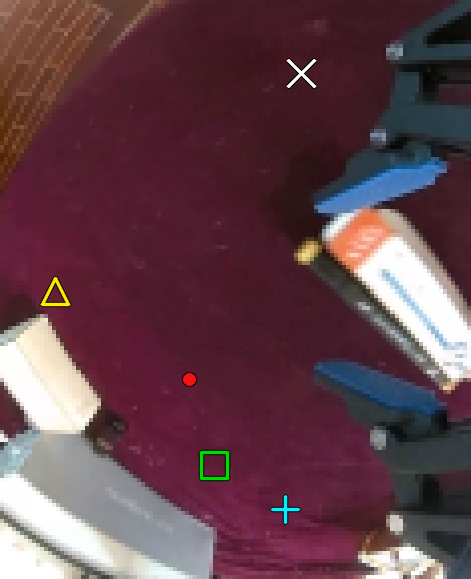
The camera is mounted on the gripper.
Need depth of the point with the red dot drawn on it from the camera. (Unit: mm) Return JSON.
{"answer_mm": 222}
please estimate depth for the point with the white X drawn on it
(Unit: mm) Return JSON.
{"answer_mm": 126}
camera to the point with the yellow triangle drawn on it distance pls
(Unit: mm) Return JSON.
{"answer_mm": 209}
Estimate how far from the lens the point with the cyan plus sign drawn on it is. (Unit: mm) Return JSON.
{"answer_mm": 294}
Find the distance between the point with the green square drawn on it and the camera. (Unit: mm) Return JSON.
{"answer_mm": 269}
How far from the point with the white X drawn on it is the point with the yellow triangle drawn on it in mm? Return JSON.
{"answer_mm": 222}
